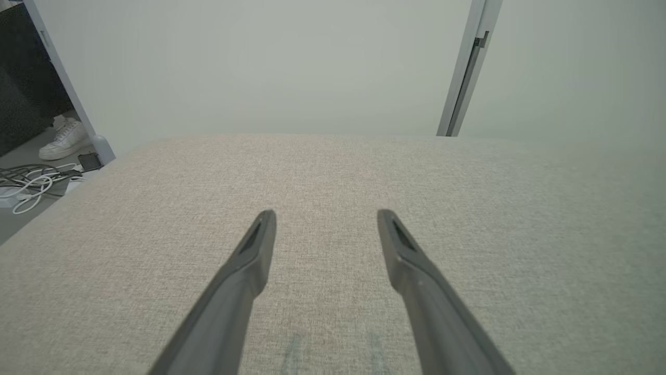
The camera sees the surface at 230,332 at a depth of 2.5 in.
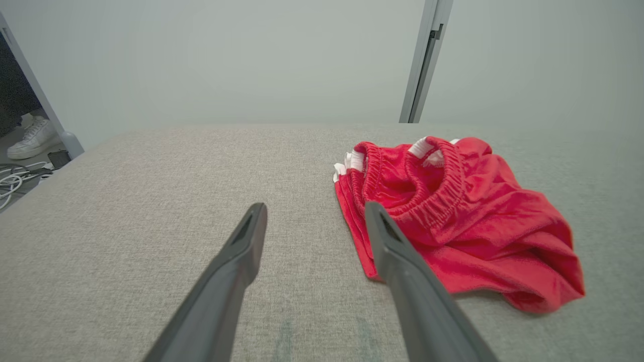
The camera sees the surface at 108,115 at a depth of 24.7 in.
